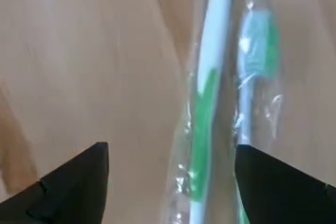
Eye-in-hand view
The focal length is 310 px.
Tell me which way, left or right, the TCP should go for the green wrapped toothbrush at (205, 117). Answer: Right, judging by the image.
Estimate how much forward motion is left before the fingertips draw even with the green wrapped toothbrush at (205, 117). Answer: Estimated 4.5 centimeters.
